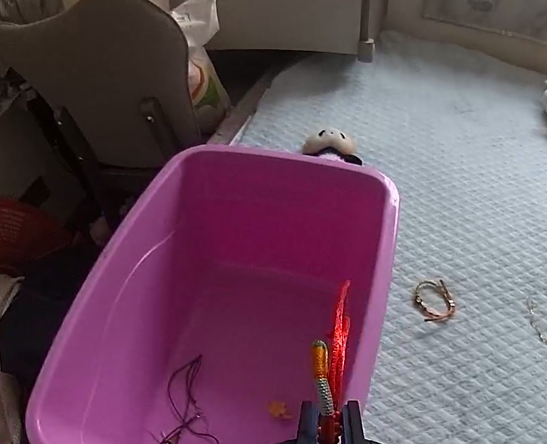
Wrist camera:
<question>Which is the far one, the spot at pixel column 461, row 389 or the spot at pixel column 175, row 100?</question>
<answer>spot at pixel column 175, row 100</answer>
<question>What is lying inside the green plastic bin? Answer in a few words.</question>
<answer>The bin is pinkish-purple, not green; it holds a dark cord and a small yellowish item.</answer>
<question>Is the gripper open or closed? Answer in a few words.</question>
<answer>Closed, holding something</answer>
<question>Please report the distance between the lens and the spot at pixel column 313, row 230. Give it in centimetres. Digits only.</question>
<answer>47.6</answer>
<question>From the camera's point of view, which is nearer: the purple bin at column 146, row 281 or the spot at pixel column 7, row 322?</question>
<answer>purple bin at column 146, row 281</answer>
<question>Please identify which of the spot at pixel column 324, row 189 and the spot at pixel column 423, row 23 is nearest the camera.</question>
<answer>spot at pixel column 324, row 189</answer>
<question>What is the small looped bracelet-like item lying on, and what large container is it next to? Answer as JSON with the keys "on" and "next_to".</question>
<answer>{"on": "quilted bedding", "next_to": "plastic bin"}</answer>
